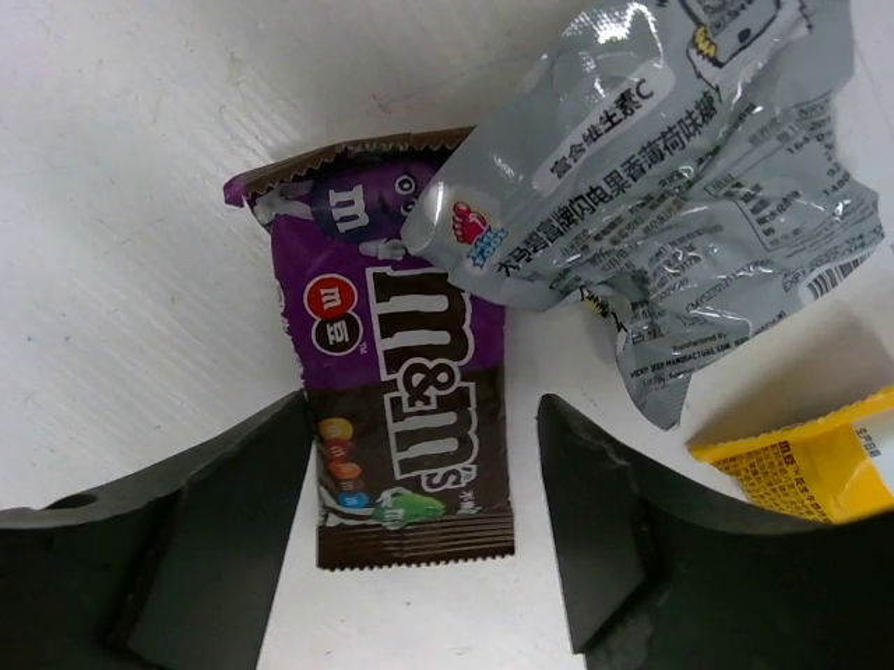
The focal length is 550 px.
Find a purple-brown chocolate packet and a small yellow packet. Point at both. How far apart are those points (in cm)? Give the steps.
Purple-brown chocolate packet: pixel (398, 349), depth ≈ 13.2 cm
Small yellow packet: pixel (824, 471), depth ≈ 14.5 cm
Gap across the image ≈ 11.8 cm
Depth gap = 14.5 - 13.2 = 1.3 cm
Total distance = sqrt(gap across the image^2 + depth gap^2) = sqrt(11.8^2 + 1.3^2) = 11.9 cm
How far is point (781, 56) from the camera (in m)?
0.099
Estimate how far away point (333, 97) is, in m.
0.119
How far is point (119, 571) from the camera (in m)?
0.060
